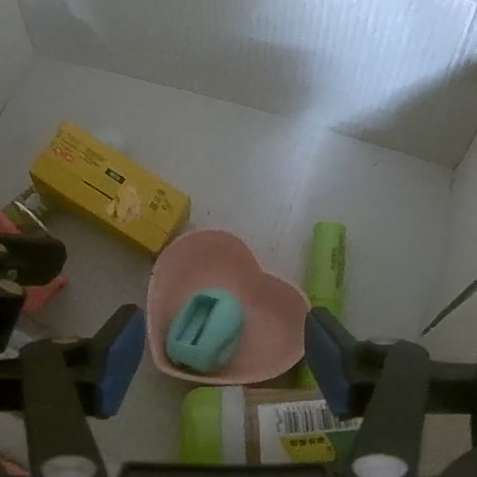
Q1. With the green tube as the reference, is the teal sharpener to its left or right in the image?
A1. left

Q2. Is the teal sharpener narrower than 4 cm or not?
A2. Yes.

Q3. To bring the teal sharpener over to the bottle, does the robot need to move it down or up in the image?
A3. down

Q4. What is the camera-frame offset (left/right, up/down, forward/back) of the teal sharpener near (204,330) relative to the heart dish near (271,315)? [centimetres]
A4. left: 2.8, then down: 0.5, then back: 0.8

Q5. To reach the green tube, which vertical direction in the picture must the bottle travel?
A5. up

